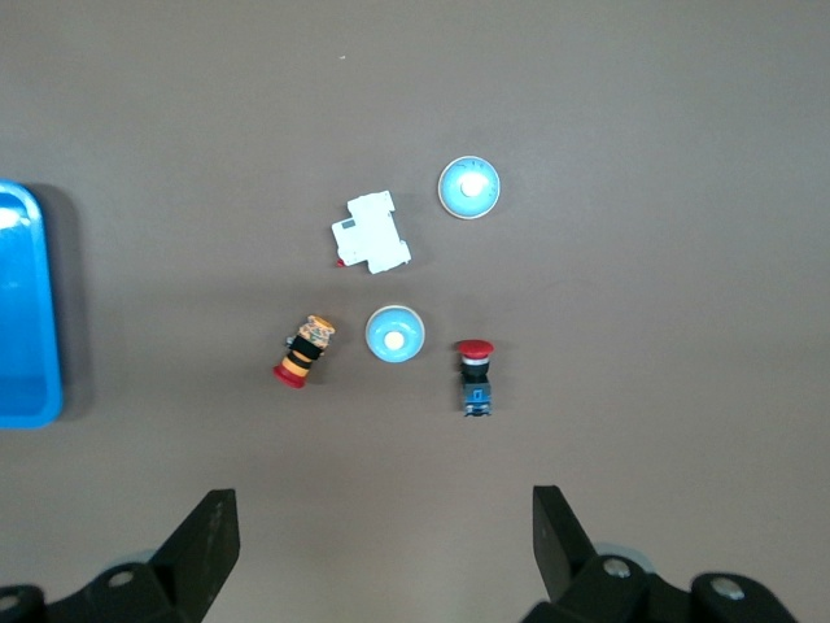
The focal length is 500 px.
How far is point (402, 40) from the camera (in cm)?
50.5
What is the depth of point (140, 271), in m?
0.544
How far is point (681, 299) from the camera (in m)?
0.555
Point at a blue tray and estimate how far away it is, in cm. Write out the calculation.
Location: (30, 369)
Endpoints: (31, 195), (31, 427)
Size in pixels = 427 − 195 = 232 px
True size ≈ 24.8 cm
Distance = focal length × true size / size in pixels = 500 × 24.8 / 232 = 53.4 cm
